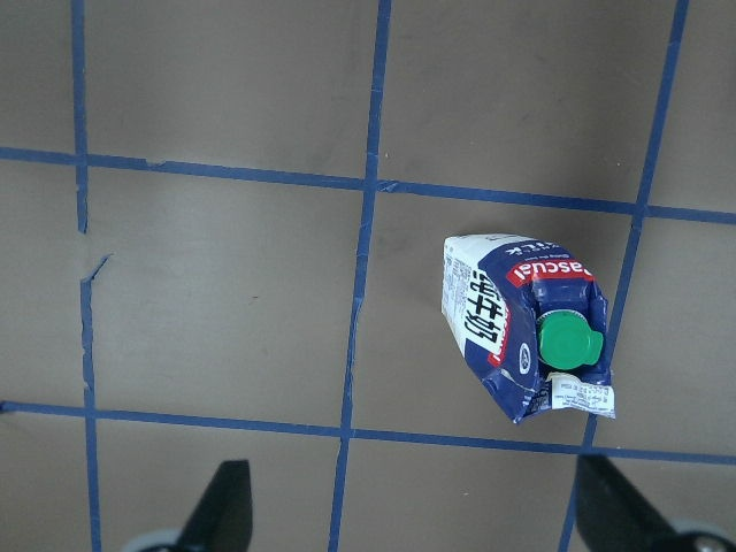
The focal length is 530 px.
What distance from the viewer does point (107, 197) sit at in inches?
18.12

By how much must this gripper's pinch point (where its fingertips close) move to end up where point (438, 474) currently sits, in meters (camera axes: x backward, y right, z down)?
(-0.372, 0.056, 0.140)

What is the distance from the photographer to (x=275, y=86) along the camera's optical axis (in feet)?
1.440

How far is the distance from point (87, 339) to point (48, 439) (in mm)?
117

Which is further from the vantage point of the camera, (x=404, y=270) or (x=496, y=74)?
(x=404, y=270)

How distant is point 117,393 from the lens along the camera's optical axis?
19.93 inches

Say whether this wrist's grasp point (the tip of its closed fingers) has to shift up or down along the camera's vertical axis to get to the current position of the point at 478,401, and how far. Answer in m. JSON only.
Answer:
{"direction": "down", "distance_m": 0.063}

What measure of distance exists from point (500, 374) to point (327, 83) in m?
0.271

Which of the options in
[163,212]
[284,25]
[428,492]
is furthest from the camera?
[428,492]

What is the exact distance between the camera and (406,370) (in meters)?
0.503

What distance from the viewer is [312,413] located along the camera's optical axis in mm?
513

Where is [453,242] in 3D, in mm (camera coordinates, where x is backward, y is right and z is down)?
(-453, 71, -29)

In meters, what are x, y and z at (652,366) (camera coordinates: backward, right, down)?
(-0.505, 0.267, 0.085)

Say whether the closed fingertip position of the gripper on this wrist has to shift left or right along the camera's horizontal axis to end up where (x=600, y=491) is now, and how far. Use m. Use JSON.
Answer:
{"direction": "right", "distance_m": 0.044}

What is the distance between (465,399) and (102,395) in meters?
0.344

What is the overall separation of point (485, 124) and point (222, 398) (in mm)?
345

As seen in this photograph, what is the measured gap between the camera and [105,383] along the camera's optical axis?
50.4cm

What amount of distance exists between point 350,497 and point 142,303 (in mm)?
277

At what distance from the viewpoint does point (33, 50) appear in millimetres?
430

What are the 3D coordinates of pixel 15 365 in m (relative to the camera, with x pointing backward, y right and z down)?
(-0.499, -0.332, 0.083)

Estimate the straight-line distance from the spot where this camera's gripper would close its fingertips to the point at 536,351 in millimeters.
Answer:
156

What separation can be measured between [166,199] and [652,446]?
0.516 metres

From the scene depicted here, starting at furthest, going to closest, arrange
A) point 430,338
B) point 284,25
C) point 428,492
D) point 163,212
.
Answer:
point 428,492
point 430,338
point 163,212
point 284,25

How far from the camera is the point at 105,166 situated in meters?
0.454

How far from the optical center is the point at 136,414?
51.2 centimetres
